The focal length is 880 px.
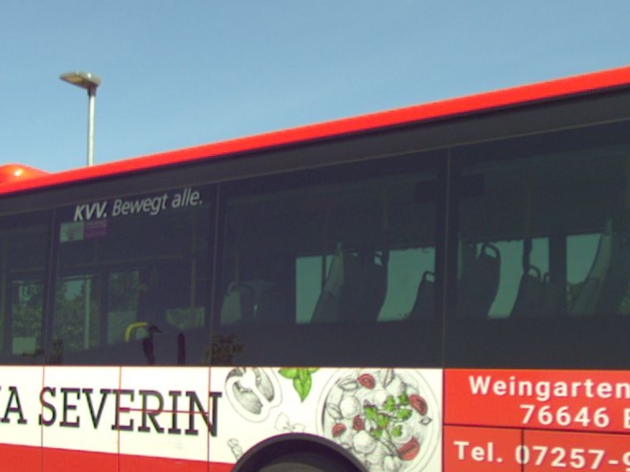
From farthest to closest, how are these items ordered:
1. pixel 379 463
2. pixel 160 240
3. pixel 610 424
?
pixel 160 240 → pixel 379 463 → pixel 610 424

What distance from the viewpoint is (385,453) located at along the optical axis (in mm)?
5068

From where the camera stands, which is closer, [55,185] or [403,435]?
[403,435]

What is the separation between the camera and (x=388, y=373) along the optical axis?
513 cm

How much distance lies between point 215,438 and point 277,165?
5.73 ft

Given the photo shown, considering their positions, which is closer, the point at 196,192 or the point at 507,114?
the point at 507,114

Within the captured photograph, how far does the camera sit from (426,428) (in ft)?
16.4

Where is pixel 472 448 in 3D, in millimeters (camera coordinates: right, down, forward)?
(811, 1095, 4868)

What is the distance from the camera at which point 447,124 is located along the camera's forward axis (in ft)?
17.4

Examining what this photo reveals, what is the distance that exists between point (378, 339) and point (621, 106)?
159 cm

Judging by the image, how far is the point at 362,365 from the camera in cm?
527

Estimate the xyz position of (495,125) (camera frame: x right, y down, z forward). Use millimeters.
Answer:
(928, -563, 5181)

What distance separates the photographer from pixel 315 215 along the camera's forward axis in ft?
26.0

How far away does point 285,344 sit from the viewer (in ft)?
18.0

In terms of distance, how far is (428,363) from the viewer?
5.06 meters

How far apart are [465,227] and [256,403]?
278 centimetres

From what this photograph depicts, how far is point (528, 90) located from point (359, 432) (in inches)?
79.0

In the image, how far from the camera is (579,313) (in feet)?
15.8

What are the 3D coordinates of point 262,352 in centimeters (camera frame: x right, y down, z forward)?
(-32, 70, 553)

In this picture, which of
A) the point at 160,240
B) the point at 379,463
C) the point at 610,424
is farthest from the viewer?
the point at 160,240

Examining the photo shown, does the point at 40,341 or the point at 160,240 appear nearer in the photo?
the point at 40,341

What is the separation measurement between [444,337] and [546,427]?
2.21 feet

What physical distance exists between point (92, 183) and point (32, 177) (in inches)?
26.9
